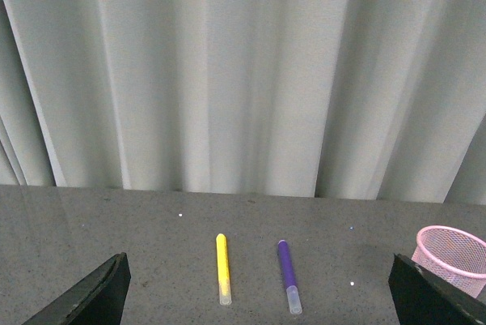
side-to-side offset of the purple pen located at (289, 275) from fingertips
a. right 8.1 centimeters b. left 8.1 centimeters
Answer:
a
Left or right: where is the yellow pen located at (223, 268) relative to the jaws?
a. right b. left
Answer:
b
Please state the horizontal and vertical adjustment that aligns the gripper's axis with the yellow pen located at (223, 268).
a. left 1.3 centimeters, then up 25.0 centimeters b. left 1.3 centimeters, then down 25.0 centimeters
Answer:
b
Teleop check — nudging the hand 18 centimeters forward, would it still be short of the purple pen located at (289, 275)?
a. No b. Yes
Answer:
b
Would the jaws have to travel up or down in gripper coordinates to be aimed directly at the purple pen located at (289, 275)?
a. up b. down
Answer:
b
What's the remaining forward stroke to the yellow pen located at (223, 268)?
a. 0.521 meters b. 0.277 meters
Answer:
b
